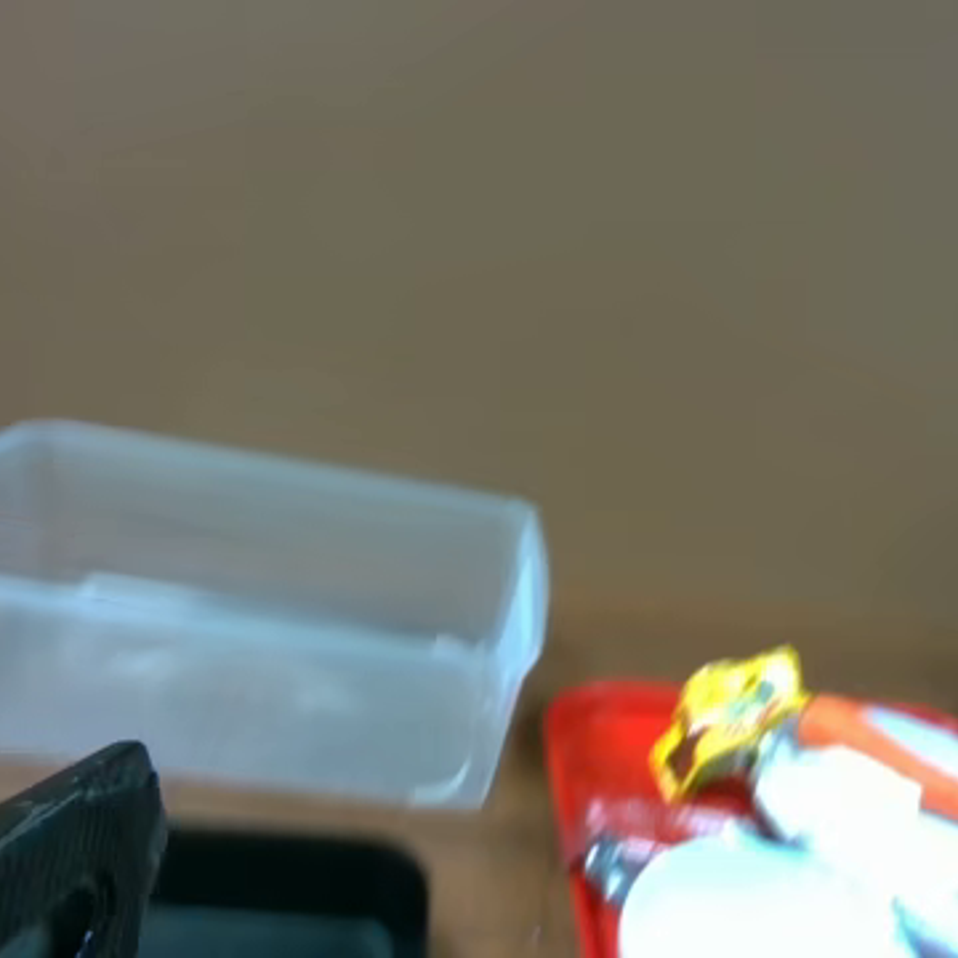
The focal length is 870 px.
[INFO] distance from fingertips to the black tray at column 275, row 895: 31 cm
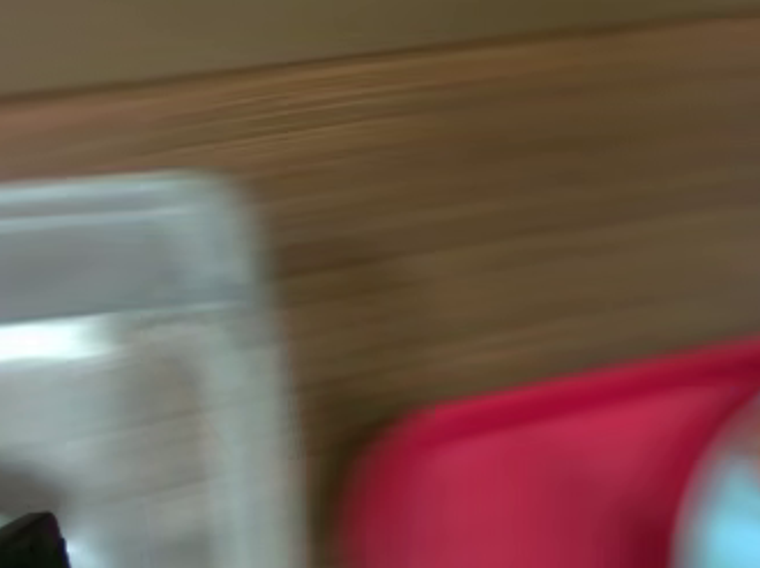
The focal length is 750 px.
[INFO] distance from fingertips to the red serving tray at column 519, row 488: 20 cm
